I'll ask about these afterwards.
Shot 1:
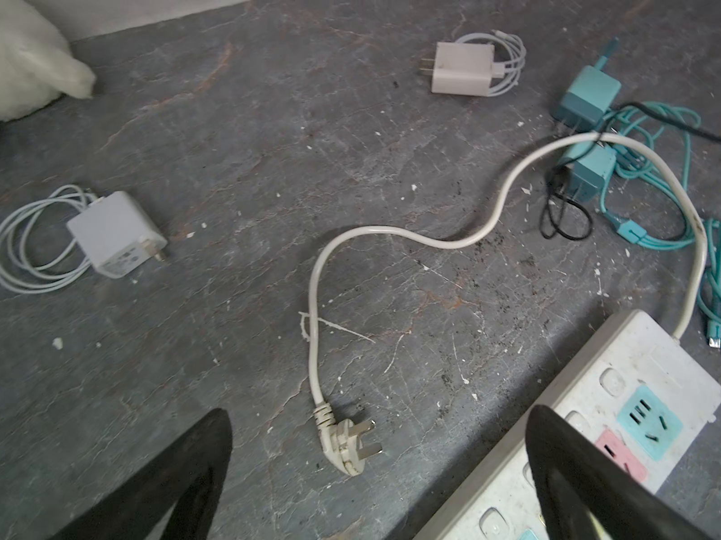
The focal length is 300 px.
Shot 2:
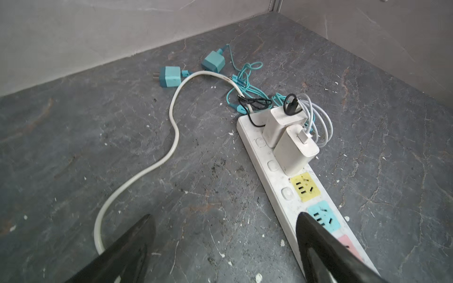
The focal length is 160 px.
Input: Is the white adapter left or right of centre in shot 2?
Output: Right
